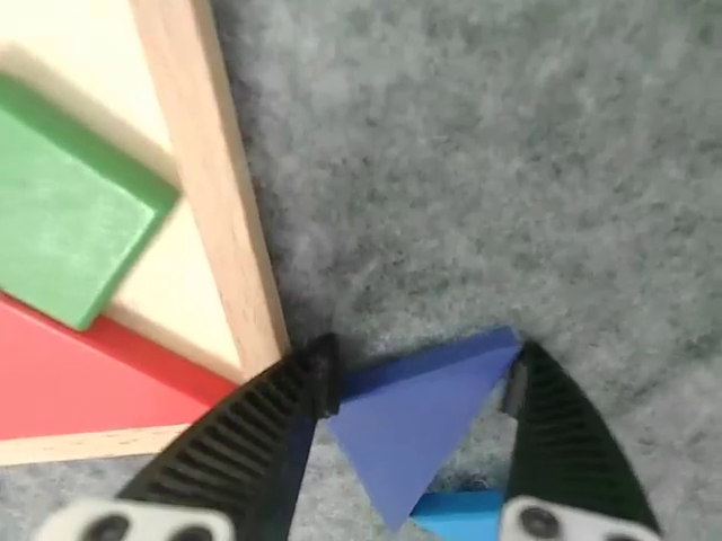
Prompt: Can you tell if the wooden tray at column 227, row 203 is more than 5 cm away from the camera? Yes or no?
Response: Yes.

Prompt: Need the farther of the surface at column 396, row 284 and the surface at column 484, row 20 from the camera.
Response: surface at column 396, row 284

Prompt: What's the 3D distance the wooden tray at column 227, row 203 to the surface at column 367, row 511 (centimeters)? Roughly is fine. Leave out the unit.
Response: 11

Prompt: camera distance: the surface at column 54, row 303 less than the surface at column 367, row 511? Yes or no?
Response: Yes.

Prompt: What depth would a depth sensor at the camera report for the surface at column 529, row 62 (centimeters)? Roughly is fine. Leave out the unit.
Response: 9

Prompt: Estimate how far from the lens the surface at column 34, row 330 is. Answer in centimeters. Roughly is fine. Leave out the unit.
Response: 11

